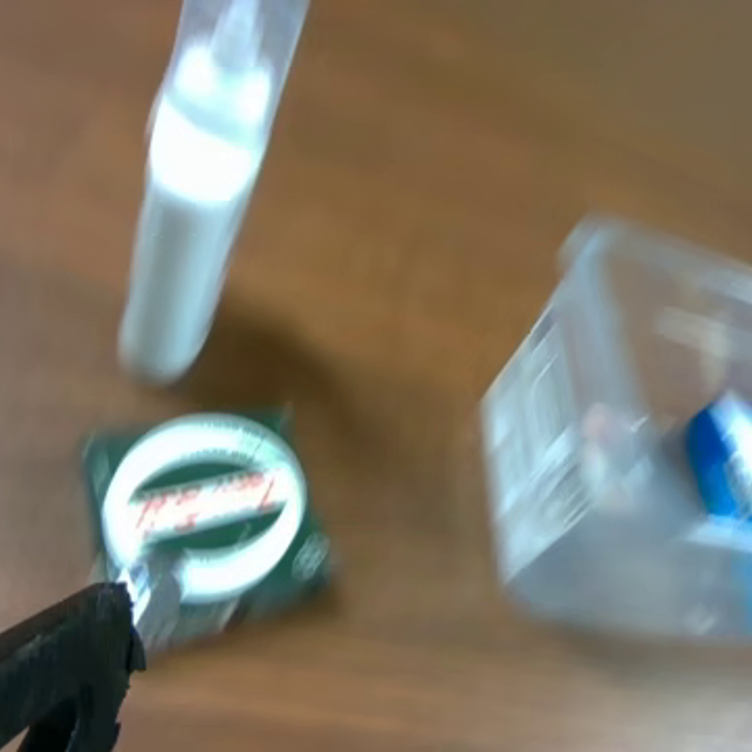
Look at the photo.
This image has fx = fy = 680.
Input: How far should the end effector advance along its axis to be level with the white bottle at (216, 107) (inches)?
Output: 5.2 in.
Input: In this wrist-cam shot, is the white bottle at (216, 107) right of the fingers? (Y/N)
Output: N.
